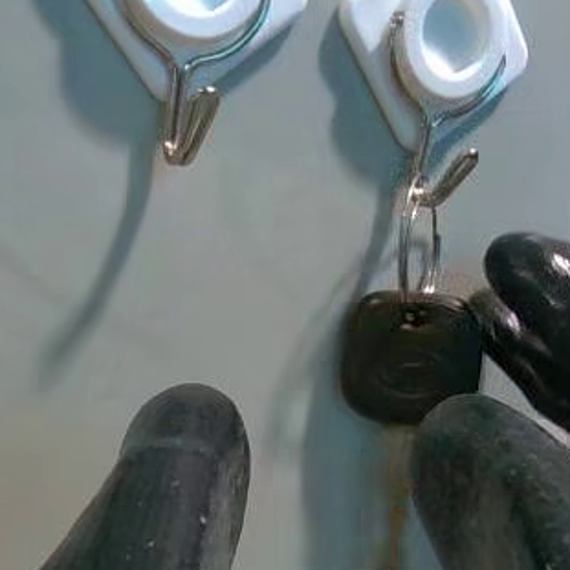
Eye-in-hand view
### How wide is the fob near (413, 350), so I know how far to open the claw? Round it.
approximately 3cm

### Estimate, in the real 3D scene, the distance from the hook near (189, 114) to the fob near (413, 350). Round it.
approximately 7cm

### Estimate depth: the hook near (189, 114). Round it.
approximately 16cm

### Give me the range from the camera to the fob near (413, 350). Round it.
approximately 18cm

